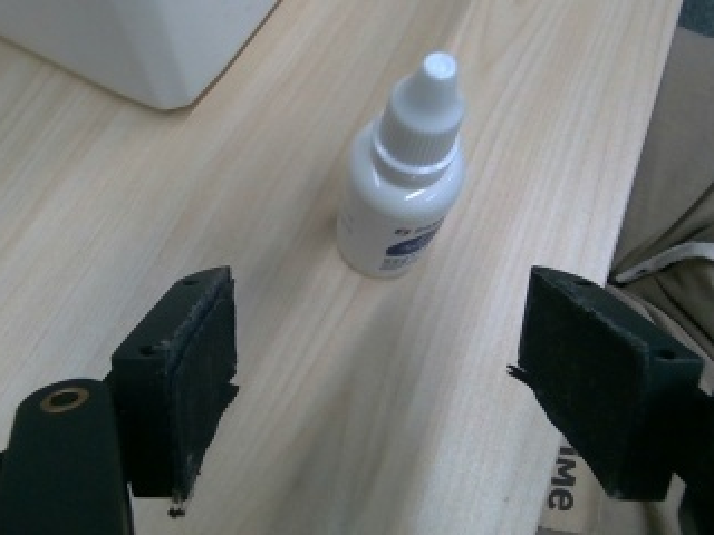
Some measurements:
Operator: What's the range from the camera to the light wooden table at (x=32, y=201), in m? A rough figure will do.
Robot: 0.16 meters.
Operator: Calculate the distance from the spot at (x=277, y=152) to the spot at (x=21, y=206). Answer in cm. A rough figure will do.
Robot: 9 centimeters.
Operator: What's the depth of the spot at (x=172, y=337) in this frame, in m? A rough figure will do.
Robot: 0.07 meters.
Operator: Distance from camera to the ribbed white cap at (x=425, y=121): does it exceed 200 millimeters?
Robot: No.
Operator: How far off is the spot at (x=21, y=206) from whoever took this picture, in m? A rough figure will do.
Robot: 0.16 meters.
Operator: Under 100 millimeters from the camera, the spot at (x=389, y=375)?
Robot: No.
